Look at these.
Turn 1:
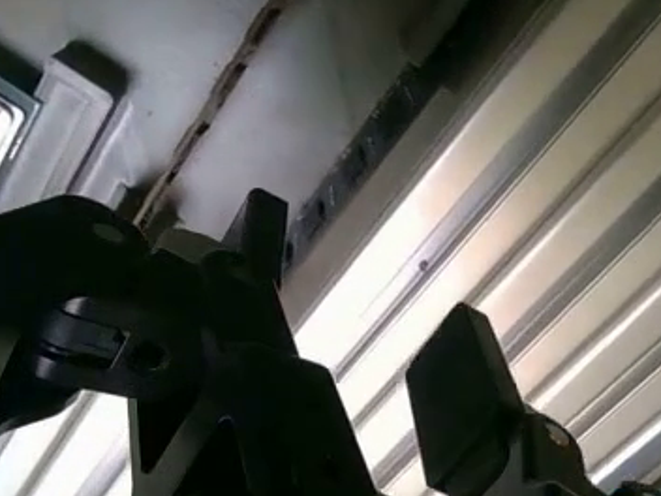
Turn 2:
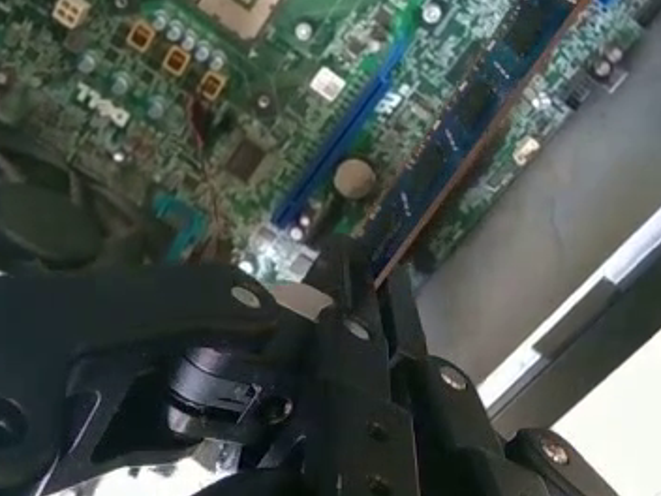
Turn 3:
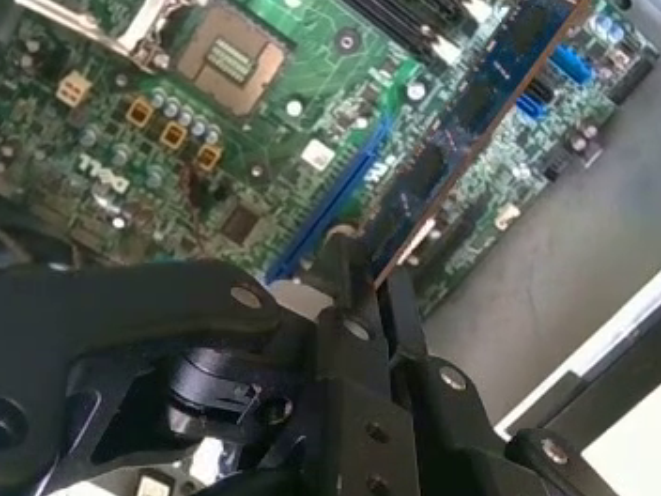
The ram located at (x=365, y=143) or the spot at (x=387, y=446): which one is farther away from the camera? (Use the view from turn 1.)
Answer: the spot at (x=387, y=446)
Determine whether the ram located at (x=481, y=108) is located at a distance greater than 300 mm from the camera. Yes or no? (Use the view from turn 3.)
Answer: no
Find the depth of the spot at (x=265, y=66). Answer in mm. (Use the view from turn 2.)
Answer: about 347 mm
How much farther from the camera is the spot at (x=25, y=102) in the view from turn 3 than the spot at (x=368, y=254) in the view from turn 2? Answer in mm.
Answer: 203 mm
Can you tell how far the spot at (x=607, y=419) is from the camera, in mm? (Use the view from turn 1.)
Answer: about 242 mm
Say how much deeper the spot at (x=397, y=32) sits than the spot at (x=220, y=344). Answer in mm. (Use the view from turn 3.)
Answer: about 227 mm
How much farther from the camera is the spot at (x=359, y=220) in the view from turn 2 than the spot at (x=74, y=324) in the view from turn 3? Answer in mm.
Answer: 289 mm
